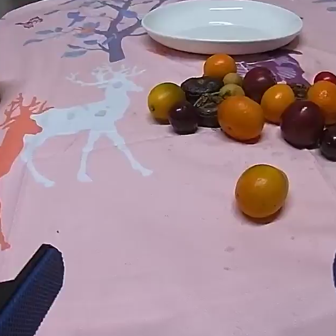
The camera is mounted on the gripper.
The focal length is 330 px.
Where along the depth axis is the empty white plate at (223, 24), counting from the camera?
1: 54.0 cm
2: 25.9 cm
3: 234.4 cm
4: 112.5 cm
1
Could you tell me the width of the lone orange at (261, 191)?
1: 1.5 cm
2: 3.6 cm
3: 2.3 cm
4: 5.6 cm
2
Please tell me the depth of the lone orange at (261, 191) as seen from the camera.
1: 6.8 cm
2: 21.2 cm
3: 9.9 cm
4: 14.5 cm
2
